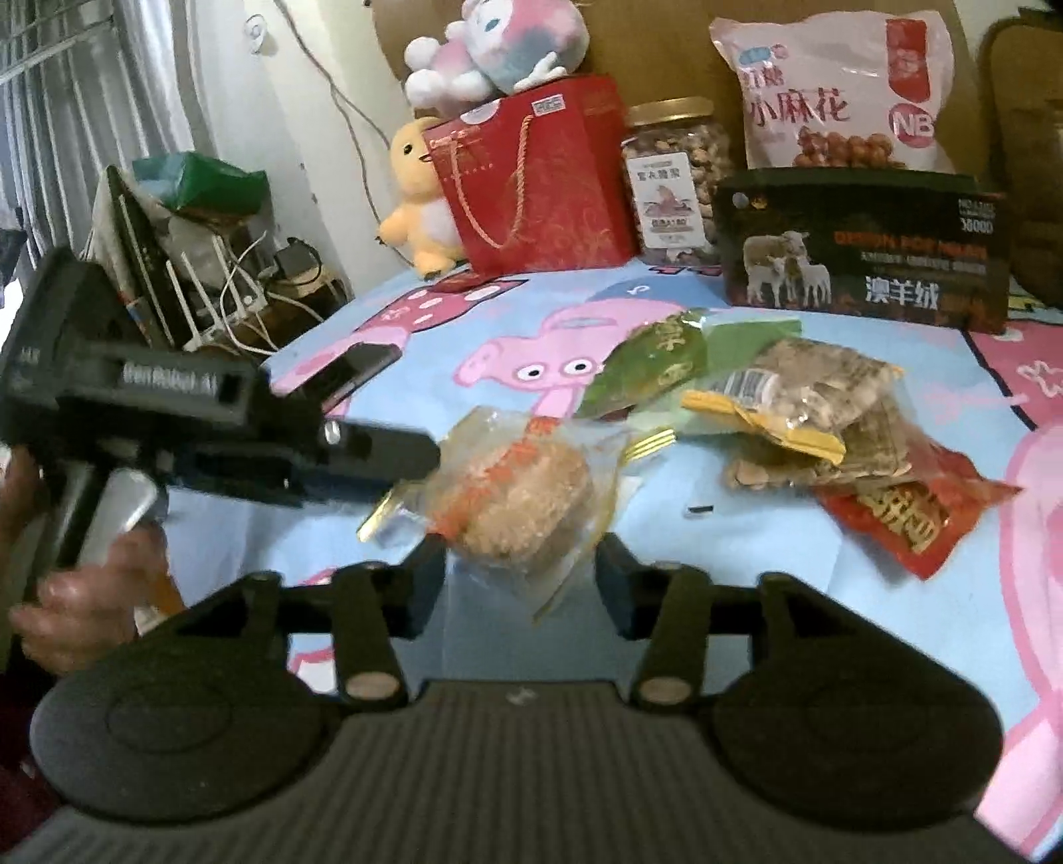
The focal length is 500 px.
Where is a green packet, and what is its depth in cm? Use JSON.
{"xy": [648, 371], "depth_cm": 22.6}
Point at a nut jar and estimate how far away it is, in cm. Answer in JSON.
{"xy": [672, 173], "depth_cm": 36.5}
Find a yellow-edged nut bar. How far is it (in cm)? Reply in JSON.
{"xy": [797, 405], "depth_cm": 14.3}
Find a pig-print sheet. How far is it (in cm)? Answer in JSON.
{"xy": [869, 593], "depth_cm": 11.6}
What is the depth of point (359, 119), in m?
0.703
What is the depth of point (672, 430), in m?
0.189
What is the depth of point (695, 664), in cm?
6.1
